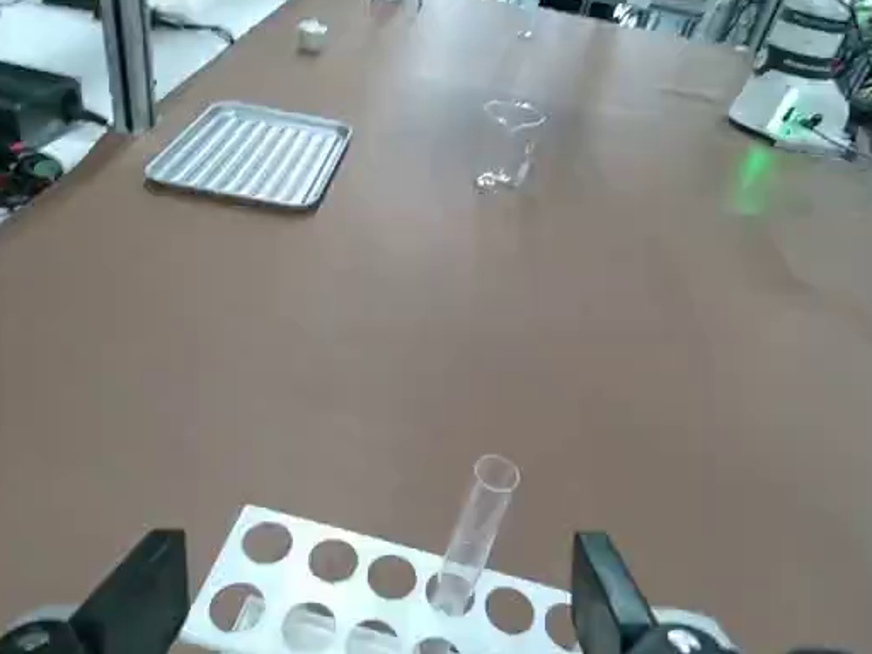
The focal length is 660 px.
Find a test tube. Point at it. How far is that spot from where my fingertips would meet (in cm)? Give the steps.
Where the fingertips would meet: pixel (383, 540), depth ≈ 15.6 cm
Test tube: pixel (496, 477), depth ≈ 27.3 cm
Forward = object depth - fingertip depth = 27.3 - 15.6 = 11.7 cm
Right of the fingertips ≈ 4.0 cm
Down from the fingertips ≈ 1.2 cm
Total distance = sqrt(forward^2 + right^2 + down^2) = sqrt(11.7^2 + 4.0^2 + 1.2^2) = 12.4 cm
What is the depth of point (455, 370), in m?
0.575
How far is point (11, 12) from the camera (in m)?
1.160
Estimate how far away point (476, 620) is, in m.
0.296
